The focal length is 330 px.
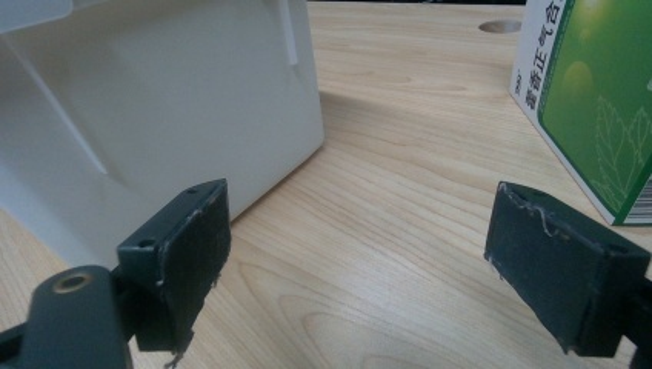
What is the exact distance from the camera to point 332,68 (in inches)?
13.57

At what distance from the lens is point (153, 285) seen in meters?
0.064

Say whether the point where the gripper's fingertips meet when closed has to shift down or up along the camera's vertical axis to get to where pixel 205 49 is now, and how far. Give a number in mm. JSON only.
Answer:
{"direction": "up", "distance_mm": 64}

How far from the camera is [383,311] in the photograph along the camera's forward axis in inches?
5.37

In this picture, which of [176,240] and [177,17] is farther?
[177,17]

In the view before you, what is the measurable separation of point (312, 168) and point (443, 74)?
16.5cm

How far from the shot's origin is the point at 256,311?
0.473 feet

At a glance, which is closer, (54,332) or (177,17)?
(54,332)

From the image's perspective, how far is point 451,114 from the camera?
0.244 metres

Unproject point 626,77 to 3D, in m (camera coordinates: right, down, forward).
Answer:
(0.122, -0.044, 0.134)

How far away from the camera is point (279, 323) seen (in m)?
0.138

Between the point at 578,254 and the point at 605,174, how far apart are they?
0.380ft

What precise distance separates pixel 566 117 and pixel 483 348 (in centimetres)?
13.3

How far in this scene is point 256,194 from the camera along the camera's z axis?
0.191 metres

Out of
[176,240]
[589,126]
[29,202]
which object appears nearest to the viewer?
[176,240]

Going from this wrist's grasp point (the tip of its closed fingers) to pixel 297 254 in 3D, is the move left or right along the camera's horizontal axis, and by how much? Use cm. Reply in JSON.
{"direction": "left", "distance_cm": 2.2}

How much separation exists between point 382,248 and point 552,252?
0.301ft

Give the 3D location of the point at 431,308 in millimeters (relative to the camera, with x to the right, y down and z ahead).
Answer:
(43, 50, 134)

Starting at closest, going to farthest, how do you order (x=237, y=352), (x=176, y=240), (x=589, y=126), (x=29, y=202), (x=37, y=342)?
(x=37, y=342)
(x=176, y=240)
(x=29, y=202)
(x=237, y=352)
(x=589, y=126)

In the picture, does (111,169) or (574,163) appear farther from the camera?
(574,163)

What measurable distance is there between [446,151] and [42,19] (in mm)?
198

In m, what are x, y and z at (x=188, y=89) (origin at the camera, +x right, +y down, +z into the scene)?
(-0.056, -0.039, 0.137)

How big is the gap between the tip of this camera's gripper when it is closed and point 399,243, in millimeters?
60

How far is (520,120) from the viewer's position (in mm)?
226

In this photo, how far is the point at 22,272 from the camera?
181 mm

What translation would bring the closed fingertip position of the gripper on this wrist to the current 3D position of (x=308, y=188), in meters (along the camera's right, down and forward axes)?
(-0.019, -0.006, 0.090)

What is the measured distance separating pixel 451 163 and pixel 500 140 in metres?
0.041
